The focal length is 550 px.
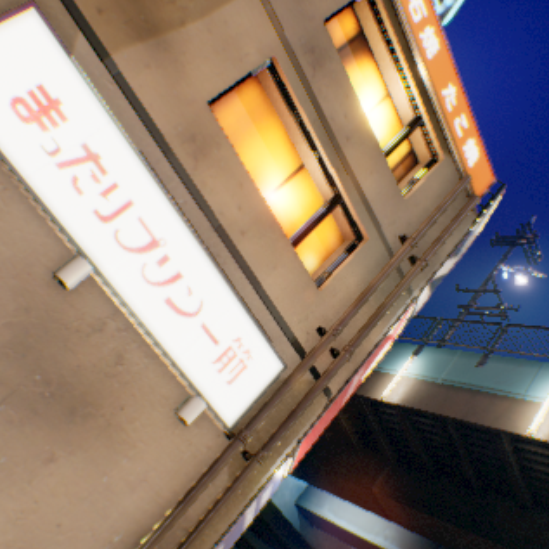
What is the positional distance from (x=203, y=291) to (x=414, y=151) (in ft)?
21.9

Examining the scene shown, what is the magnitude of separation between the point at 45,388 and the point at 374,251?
21.4ft

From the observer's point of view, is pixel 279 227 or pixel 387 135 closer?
pixel 279 227

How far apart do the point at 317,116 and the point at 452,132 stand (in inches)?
152

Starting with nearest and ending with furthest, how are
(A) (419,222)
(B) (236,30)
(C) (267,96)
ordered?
(B) (236,30)
(C) (267,96)
(A) (419,222)

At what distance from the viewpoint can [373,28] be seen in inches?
455

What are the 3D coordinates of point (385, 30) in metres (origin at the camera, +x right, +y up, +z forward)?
(2.25, 4.80, 11.34)

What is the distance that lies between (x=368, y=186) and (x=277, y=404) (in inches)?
183

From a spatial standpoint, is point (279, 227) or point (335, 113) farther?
point (335, 113)

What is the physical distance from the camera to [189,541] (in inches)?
325

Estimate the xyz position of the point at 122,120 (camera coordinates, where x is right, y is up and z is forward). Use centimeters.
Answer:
(-207, 209, 807)

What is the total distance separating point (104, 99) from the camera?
7929 millimetres

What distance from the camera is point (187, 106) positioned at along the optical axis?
8656mm

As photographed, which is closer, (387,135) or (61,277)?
(61,277)

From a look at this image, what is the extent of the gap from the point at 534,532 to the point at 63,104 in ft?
50.7

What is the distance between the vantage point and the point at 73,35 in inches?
303

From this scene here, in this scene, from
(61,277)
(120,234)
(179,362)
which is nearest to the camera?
(61,277)

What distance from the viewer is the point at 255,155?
10.1m

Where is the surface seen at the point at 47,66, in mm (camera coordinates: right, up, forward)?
(-2745, 2503, 7279)

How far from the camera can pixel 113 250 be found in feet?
25.4

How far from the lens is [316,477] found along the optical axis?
2233cm

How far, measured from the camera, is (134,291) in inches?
311

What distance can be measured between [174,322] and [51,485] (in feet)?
8.94
